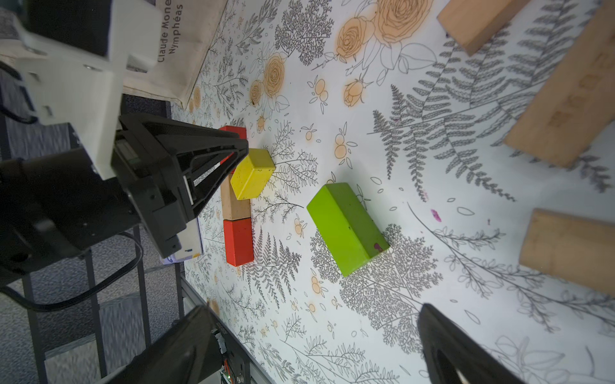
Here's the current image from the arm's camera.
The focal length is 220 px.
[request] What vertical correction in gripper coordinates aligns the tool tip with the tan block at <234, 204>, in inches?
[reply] 2.2 in down
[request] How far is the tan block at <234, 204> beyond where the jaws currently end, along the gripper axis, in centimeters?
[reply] 19.3 cm
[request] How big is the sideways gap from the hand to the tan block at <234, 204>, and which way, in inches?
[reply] 4.2 in to the left
